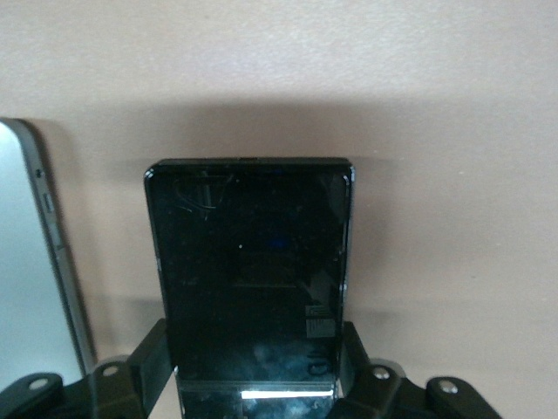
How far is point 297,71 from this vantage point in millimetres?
118

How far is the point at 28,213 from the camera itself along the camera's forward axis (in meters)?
0.14

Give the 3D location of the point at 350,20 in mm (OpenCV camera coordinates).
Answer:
(23, -64, 112)

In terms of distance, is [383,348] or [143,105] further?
[383,348]

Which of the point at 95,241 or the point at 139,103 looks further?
the point at 95,241

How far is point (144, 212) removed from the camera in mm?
141

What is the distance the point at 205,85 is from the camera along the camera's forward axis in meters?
0.12

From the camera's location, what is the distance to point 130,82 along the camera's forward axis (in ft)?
0.41

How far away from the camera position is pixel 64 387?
0.11 m

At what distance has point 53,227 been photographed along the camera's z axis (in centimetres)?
14.4

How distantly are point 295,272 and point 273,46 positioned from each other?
3.16 inches

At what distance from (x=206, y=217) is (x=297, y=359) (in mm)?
68

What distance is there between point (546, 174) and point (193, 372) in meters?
0.16

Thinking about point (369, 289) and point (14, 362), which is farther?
point (14, 362)

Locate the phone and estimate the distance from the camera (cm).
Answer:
[254, 261], 12.3 cm

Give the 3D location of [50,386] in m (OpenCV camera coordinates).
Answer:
(-0.070, 0.053, 0.102)

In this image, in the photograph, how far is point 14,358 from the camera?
16.5cm
